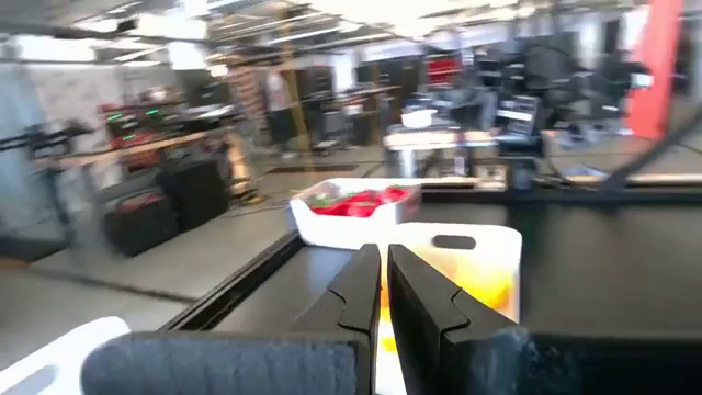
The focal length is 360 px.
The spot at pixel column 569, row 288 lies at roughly 40 cm from the camera.
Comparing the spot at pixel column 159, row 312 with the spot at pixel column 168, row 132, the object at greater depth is the spot at pixel column 168, row 132.
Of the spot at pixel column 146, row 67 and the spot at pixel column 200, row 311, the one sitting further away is the spot at pixel column 146, row 67.
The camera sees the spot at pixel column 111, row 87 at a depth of 395 cm.
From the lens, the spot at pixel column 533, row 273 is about 44 cm away.
